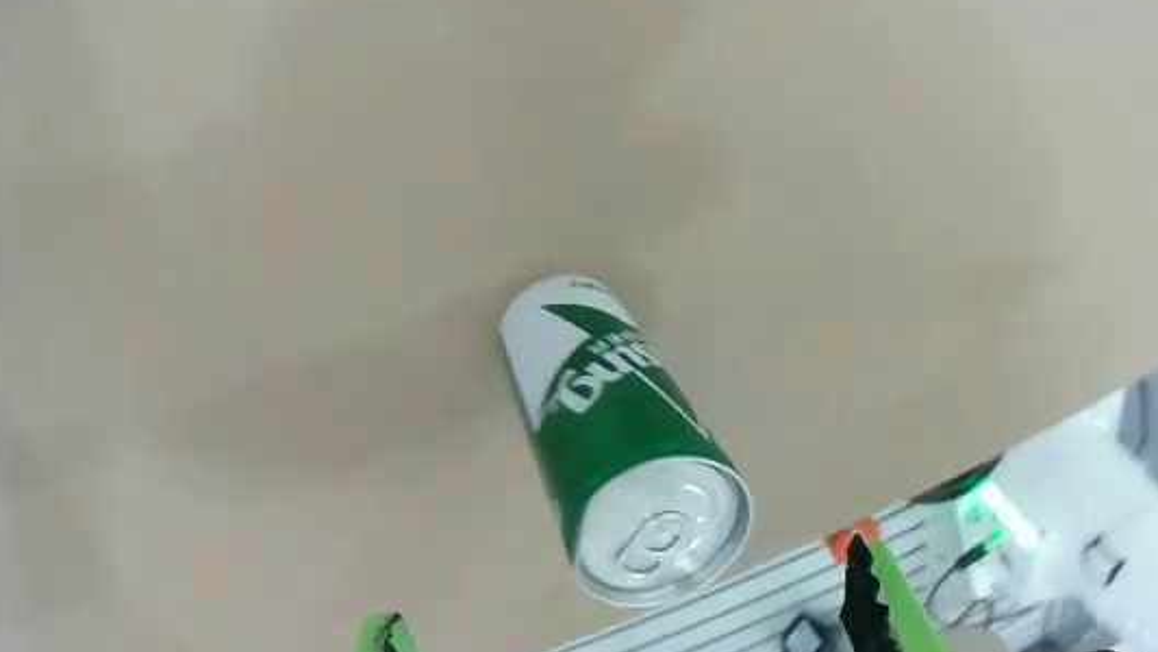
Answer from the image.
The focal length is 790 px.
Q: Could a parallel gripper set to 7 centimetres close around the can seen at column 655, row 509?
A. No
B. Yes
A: B. Yes
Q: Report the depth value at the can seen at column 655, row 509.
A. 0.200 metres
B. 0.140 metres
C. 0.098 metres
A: A. 0.200 metres
